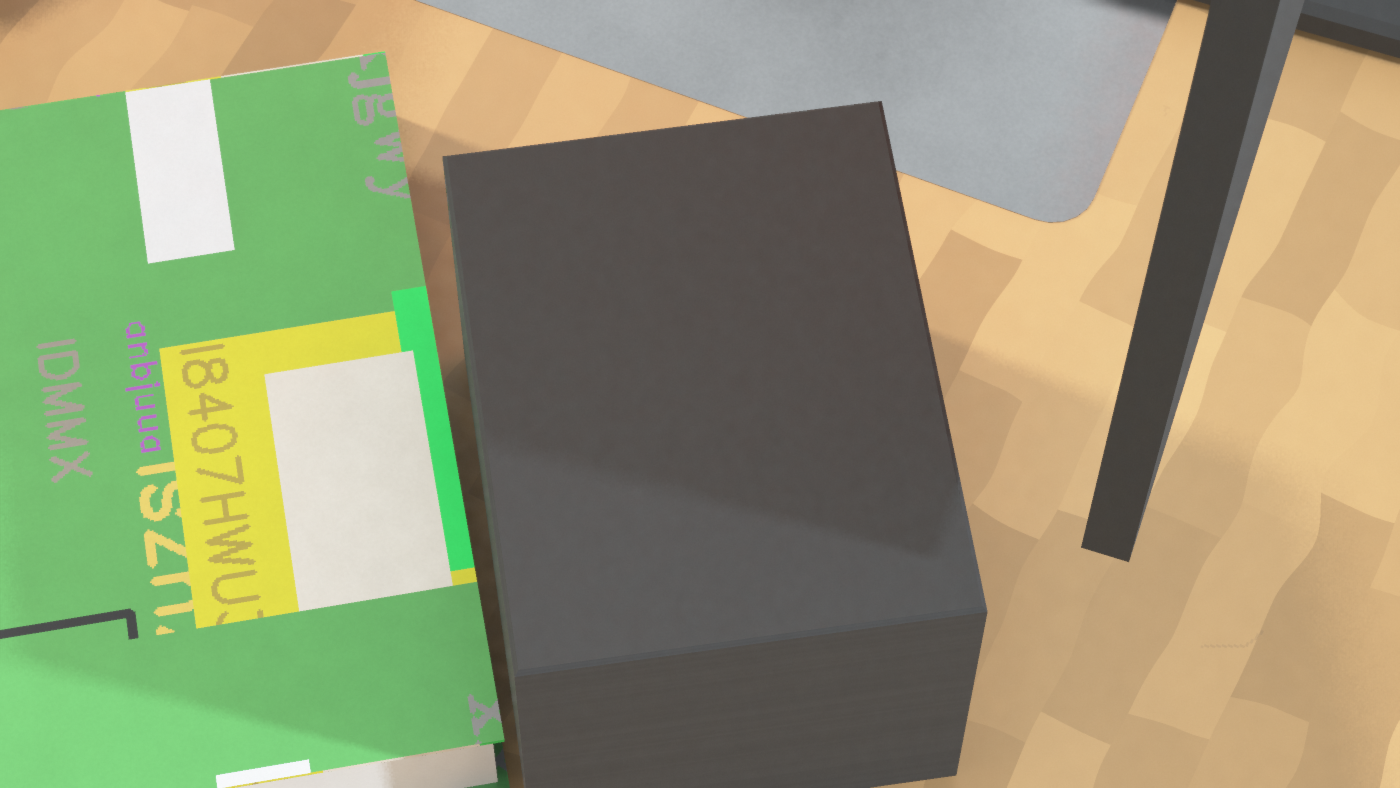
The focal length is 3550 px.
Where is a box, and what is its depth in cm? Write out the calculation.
Position in the image: (715, 457)
Edges: (484, 495), (949, 431)
Size in pixels = sqrt((949 - 484)^2 + (495 - 431)^2) = 469 px
Real size ≈ 7.9 cm
Distance = focal length * real size / size in pixels = 3550 * 7.9 / 469 = 59.8 cm
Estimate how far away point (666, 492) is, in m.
0.59
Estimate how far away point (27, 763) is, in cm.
62.3
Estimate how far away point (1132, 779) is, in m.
0.65
